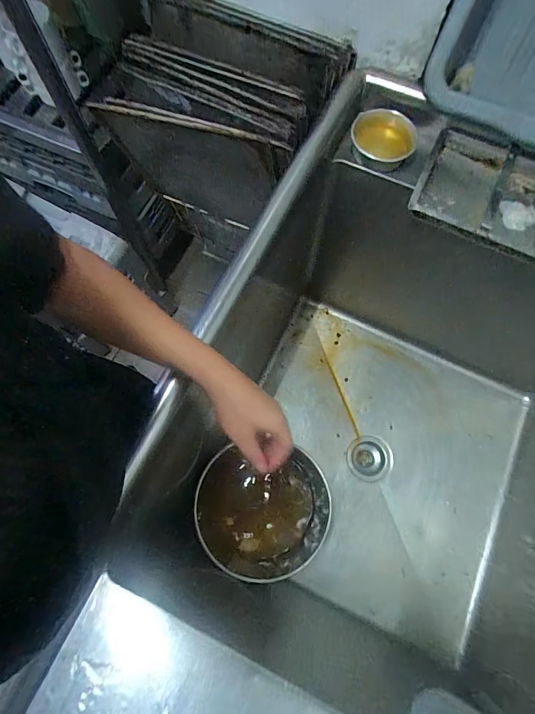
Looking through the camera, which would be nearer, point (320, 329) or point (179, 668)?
point (179, 668)

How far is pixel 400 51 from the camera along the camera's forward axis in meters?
0.663

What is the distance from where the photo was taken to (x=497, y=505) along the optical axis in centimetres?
99.3

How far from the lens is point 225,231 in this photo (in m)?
0.961

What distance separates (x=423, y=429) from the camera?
42.38 inches

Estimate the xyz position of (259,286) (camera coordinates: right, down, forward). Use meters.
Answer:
(-0.024, -0.209, 1.121)

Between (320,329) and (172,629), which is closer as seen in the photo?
(172,629)

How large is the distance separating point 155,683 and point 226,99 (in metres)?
0.802

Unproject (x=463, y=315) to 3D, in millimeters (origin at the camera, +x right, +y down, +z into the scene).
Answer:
(552, -115, 1061)

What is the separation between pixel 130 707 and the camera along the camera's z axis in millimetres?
413

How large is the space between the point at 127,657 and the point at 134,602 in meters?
0.054

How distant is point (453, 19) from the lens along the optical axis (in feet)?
2.051

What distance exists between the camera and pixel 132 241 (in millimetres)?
1218

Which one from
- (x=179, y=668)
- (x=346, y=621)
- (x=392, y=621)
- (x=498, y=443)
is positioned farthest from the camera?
(x=498, y=443)

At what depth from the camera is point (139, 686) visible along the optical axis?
41.9cm

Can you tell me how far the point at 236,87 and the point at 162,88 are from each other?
0.476ft

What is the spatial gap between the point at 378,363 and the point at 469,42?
2.361ft

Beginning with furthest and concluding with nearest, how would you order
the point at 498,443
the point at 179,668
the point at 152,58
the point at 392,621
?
the point at 498,443 → the point at 392,621 → the point at 152,58 → the point at 179,668

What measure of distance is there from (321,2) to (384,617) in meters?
1.213

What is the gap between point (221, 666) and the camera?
0.427 metres

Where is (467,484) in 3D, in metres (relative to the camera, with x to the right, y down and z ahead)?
(0.542, 0.347, 1.027)

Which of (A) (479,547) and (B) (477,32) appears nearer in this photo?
(B) (477,32)

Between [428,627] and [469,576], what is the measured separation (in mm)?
153
